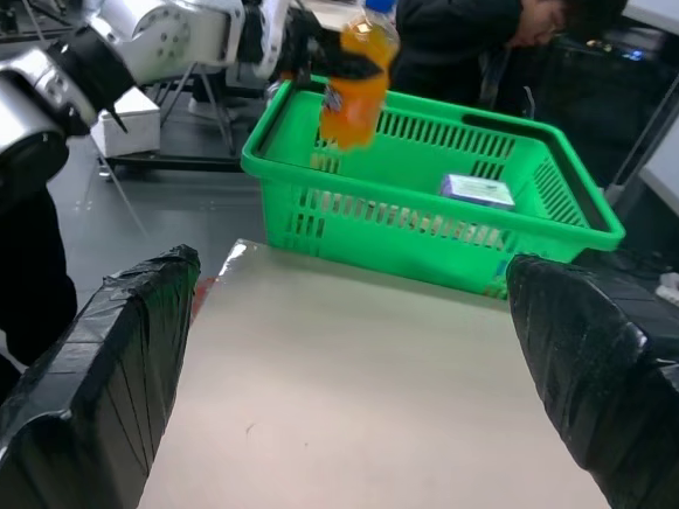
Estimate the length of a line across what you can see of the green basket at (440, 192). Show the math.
Real size ≈ 41.4 cm
Endpoints: (242, 152), (625, 231)
Apparent size = √((625 − 242)² + (231 − 152)²) = 391 px
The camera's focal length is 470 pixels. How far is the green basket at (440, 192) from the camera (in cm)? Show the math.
Distance = focal length × real size / apparent size = 470 × 41.4 / 391 = 49.8 cm
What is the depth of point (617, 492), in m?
0.07
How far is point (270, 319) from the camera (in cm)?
48.5
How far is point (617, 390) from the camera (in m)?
0.07
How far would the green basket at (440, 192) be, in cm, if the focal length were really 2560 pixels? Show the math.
Distance = focal length × real size / apparent size = 2560 × 41.4 / 391 = 271.1 cm
